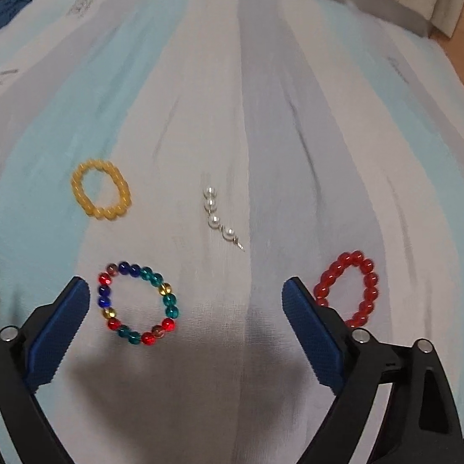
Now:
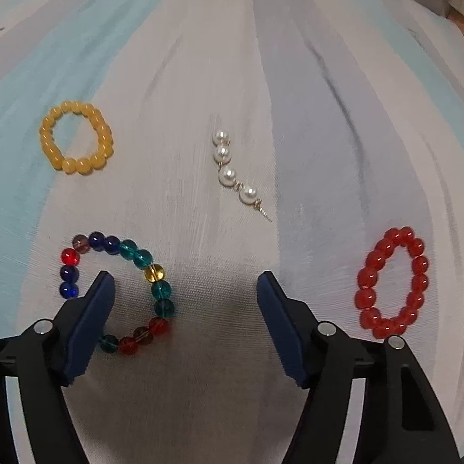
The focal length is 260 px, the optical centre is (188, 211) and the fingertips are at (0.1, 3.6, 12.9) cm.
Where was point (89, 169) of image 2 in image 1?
[114, 215]
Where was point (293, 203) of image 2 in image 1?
[263, 238]
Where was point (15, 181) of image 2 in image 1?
[55, 222]
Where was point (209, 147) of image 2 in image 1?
[201, 199]
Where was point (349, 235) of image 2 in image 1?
[307, 259]
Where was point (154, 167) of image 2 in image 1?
[161, 215]
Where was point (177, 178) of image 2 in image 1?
[179, 223]
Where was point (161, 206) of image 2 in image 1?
[168, 243]
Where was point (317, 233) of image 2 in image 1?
[281, 259]
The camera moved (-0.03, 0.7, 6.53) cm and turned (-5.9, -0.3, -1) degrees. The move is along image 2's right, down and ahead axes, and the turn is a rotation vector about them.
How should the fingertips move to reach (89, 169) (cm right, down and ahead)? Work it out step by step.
Match in image 1: (114, 215)
Lens distortion: too large to triangulate
Depth: about 15.6 cm
Right of the camera: about -6.3 cm
Down from the camera: about -2.7 cm
Offset = (right, down, depth) - fingertips = (-6.3, -2.7, 15.6) - (0.1, 3.6, 12.9) = (-6.4, -6.3, 2.7) cm
Is that point where the fingertips would close? no
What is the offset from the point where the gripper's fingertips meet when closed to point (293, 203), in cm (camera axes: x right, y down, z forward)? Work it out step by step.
Match in image 1: (263, 238)
Lens distortion: too large to triangulate
Depth: about 14.9 cm
Right of the camera: about 6.4 cm
Down from the camera: about -0.5 cm
Offset = (right, down, depth) - fingertips = (6.4, -0.5, 14.9) - (0.1, 3.6, 12.9) = (6.3, -4.1, 2.0) cm
Is that point where the fingertips would close? no
